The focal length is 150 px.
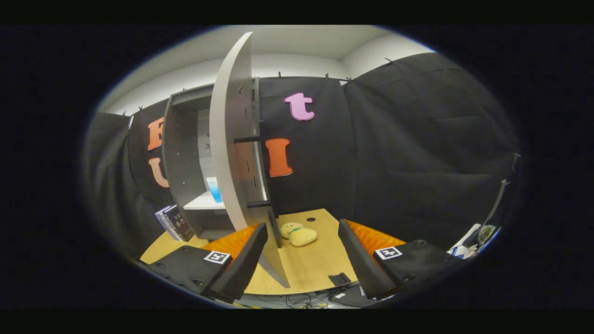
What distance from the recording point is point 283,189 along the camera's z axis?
39.38 inches

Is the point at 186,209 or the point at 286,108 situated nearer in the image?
the point at 186,209

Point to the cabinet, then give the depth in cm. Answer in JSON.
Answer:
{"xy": [185, 157], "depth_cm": 54.2}

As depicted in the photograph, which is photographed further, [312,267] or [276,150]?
[276,150]

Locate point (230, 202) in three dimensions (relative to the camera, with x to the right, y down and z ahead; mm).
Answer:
(-62, 30, 124)

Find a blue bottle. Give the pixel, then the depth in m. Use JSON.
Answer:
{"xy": [214, 189], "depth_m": 0.520}

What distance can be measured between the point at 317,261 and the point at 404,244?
58.1 cm

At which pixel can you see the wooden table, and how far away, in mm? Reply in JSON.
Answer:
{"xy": [310, 268], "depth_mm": 485}

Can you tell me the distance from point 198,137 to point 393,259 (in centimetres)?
90.0

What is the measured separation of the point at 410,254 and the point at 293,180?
94.5 centimetres

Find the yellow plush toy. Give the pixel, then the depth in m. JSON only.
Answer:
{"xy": [298, 234], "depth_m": 0.653}

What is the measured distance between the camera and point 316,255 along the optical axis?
57.2 cm

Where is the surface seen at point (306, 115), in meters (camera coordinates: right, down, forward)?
(0.035, -0.430, 0.931)

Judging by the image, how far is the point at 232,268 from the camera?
0.067 m

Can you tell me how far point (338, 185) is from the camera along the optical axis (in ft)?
3.473

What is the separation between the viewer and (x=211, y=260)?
0.064 m

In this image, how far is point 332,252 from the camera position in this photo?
0.582m

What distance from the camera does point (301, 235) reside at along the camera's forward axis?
25.50 inches

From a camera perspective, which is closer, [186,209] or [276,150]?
[186,209]

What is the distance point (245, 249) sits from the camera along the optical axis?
0.093 metres

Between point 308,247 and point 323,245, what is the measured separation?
73 millimetres
